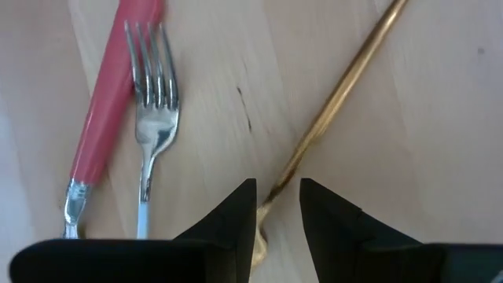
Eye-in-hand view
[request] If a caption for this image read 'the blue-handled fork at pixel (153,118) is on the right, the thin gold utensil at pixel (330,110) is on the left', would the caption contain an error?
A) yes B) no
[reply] A
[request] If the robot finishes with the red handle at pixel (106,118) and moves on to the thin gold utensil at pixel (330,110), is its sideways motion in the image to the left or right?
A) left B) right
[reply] B
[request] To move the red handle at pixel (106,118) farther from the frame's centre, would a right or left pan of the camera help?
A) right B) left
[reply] A
